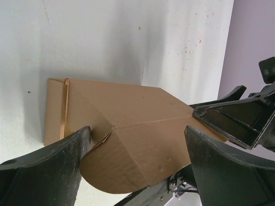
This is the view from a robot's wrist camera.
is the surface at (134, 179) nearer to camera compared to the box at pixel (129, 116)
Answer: Yes
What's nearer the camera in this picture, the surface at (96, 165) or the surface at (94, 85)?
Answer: The surface at (96, 165)
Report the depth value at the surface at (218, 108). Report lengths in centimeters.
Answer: 21.3 cm
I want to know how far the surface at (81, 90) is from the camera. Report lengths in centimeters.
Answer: 16.8 cm
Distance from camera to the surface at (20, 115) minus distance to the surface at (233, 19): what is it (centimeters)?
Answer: -45.9 cm
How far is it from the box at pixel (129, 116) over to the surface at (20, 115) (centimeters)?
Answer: 14.0 cm
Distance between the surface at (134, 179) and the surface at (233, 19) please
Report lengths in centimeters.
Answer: 78.3 cm
